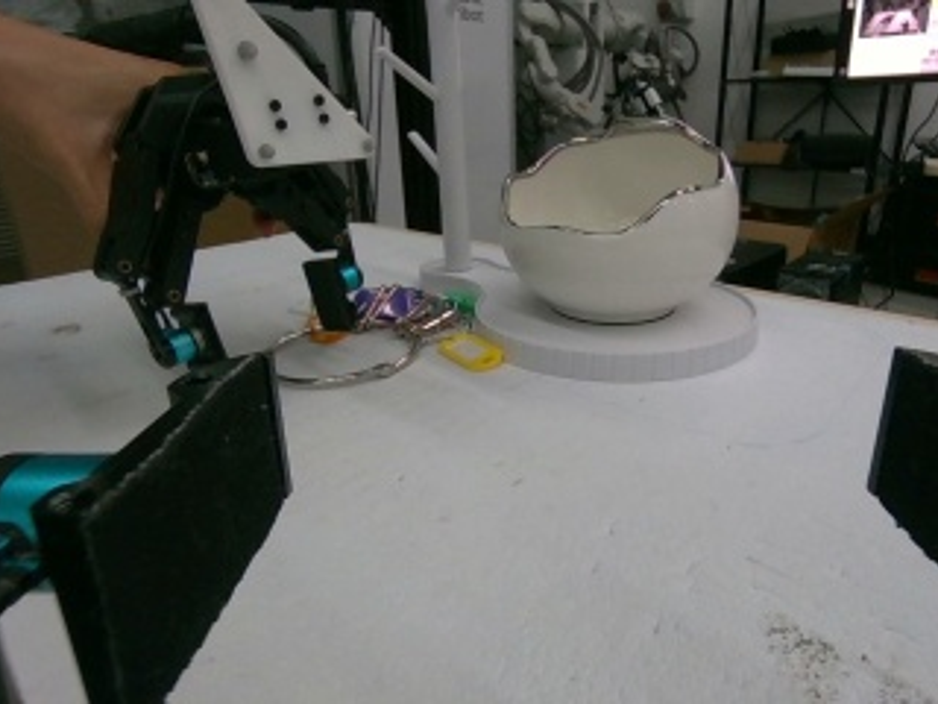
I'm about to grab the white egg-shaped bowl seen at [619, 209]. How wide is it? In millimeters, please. 121 mm
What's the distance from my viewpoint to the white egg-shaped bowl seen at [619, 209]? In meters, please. 0.403 m
